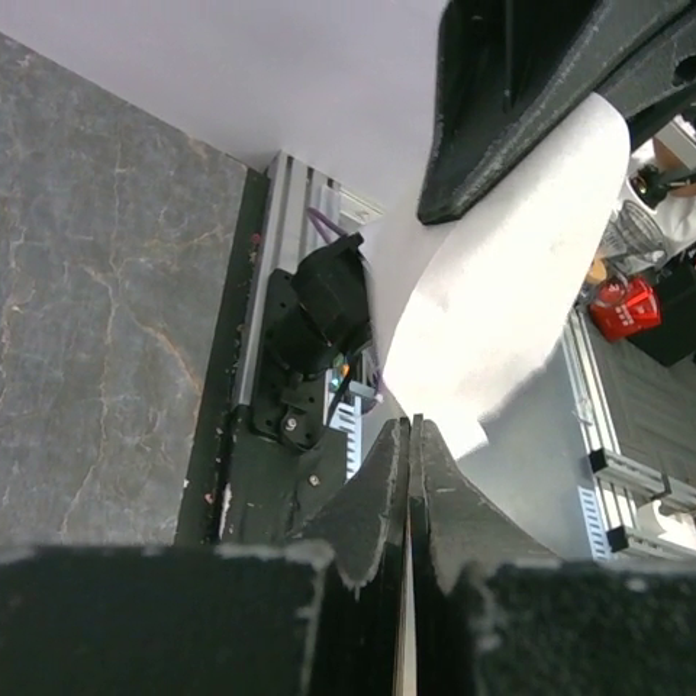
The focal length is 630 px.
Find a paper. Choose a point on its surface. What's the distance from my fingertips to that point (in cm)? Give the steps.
Where the fingertips would meet: at (409, 428), depth ≈ 14.9 cm
Paper: at (477, 276), depth ≈ 15.6 cm
Ahead = object depth − fingertip depth = 15.6 − 14.9 = 0.7 cm
Right of the fingertips ≈ 1.7 cm
Down from the fingertips ≈ -3.7 cm
Straight-line distance = √(ahead² + right² + down²) = √(0.7² + 1.7² + (-3.7)²) = 4.1 cm
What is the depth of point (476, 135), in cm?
16.9
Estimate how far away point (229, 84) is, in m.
0.706
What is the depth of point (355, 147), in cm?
79.8
